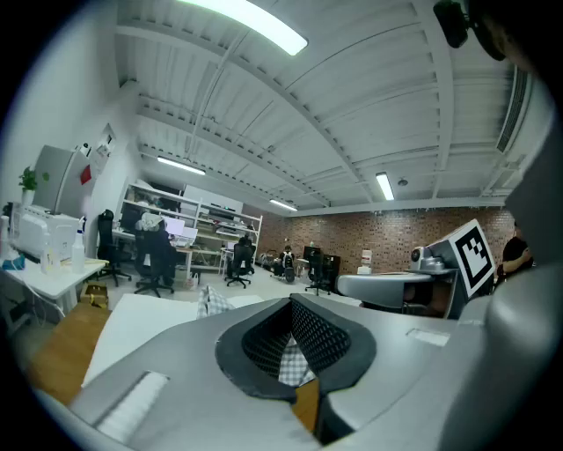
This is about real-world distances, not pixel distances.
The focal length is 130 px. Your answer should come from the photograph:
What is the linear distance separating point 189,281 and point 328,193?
13.229 feet

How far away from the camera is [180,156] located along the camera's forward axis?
2.613m

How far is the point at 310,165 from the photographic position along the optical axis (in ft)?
8.554

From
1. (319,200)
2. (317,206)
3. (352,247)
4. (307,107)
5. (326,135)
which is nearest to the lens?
(307,107)

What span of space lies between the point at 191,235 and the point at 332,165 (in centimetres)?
329.0

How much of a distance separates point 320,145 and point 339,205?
9.216ft

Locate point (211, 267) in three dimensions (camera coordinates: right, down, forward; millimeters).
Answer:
(-1952, 1039, 3212)

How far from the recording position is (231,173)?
11.136 ft

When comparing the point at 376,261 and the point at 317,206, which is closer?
the point at 376,261

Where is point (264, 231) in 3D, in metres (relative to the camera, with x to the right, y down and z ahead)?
(-1.039, 0.136, 6.802)

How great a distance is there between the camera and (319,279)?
307.8cm

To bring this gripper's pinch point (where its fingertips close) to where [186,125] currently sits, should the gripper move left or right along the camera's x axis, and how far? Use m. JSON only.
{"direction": "left", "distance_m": 1.672}

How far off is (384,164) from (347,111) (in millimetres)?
1334

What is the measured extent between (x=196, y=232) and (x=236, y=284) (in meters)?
1.473

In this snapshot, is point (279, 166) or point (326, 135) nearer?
point (326, 135)

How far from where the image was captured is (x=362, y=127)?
55.67 inches

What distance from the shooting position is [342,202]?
162.86 inches

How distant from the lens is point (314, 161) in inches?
96.39

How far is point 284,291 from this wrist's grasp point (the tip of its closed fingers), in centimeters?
331.7

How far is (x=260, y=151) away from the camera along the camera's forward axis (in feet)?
7.897

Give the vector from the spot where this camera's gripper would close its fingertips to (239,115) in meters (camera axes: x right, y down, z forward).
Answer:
(-0.673, -1.736, 1.451)

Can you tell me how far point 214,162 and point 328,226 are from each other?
3.896 m

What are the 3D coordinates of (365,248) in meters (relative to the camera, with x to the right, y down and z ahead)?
(2.250, 0.561, 3.316)

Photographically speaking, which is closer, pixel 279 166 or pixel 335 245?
pixel 279 166

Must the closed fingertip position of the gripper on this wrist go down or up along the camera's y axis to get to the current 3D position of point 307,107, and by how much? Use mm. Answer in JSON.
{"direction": "up", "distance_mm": 1605}

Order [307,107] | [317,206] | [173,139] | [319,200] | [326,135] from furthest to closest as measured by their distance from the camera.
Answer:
[317,206] > [319,200] > [173,139] > [326,135] > [307,107]

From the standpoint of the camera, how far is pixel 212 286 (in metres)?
2.403
